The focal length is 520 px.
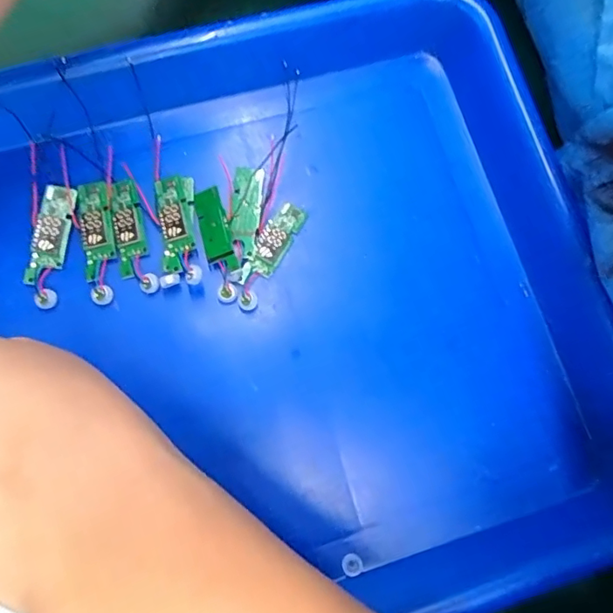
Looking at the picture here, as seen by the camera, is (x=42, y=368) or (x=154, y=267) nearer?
(x=42, y=368)

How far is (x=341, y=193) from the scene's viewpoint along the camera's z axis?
0.24 metres

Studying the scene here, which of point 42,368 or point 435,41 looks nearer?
point 42,368

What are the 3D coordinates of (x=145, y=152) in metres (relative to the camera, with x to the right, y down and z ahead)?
(-0.072, -0.069, 0.232)

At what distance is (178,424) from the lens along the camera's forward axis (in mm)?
220

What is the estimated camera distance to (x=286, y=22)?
22.6 cm

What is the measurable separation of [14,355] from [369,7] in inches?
7.99

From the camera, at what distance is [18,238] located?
0.23 metres

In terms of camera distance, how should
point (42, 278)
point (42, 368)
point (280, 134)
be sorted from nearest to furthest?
point (42, 368) < point (42, 278) < point (280, 134)

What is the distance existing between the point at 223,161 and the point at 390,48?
9.6 cm

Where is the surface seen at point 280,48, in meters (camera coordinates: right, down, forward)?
(-0.011, -0.115, 0.232)

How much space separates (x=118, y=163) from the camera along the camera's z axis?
0.758 feet

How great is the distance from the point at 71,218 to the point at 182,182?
0.05 metres

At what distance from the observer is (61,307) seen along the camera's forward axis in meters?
0.21

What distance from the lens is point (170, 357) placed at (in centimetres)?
22.3

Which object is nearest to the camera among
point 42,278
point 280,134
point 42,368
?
point 42,368

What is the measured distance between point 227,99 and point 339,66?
0.180 feet

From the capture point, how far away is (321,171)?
0.24m

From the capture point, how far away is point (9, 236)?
23.2 cm

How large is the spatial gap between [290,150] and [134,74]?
0.07 metres

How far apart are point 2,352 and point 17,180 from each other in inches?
4.81

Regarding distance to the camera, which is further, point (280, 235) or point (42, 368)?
point (280, 235)

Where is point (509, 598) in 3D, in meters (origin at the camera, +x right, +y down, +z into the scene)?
(0.070, 0.100, 0.180)
